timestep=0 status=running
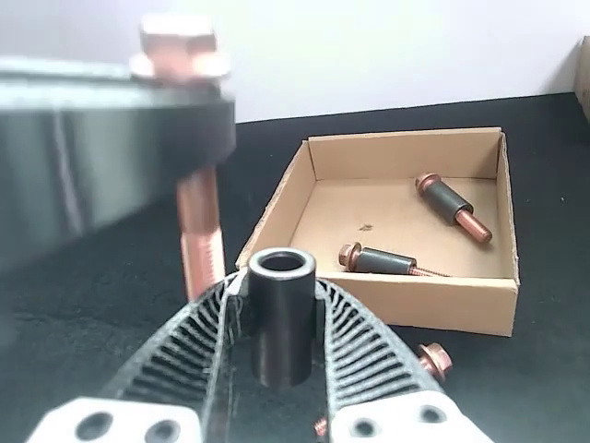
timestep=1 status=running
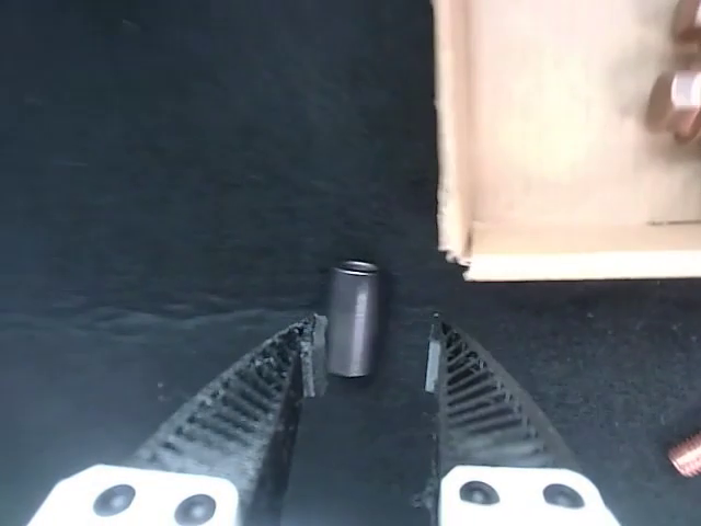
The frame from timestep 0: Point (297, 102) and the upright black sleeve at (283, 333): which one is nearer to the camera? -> upright black sleeve at (283, 333)
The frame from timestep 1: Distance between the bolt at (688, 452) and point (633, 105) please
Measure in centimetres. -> 11.4
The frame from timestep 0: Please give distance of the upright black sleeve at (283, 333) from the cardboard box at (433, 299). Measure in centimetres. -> 14.6
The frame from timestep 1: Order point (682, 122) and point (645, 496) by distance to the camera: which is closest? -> point (682, 122)
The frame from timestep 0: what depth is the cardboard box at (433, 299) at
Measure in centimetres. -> 23.6
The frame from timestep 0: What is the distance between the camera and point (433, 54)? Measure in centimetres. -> 44.5
